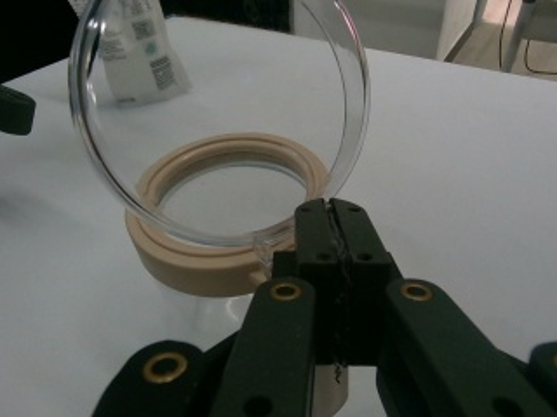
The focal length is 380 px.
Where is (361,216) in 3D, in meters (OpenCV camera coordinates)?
(0.022, 0.002, 0.099)

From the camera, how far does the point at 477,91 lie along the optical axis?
0.377 m

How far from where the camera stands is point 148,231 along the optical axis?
0.126 meters

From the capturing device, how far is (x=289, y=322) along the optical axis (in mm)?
63

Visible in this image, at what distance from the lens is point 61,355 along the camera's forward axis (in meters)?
0.210

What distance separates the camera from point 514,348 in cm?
18.9

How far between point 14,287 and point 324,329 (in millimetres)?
244

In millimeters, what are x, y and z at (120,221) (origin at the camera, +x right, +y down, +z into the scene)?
(-115, 10, 282)

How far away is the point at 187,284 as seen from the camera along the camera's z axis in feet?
0.422

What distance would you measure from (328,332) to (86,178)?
302 mm

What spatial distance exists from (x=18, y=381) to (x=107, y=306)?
54 millimetres

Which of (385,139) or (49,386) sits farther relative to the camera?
(385,139)

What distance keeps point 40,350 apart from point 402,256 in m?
0.217

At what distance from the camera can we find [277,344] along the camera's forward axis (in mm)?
58

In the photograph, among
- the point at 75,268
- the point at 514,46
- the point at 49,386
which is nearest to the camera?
the point at 49,386

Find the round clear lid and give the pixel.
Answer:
(223, 122)

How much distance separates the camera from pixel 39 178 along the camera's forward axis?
0.329 meters
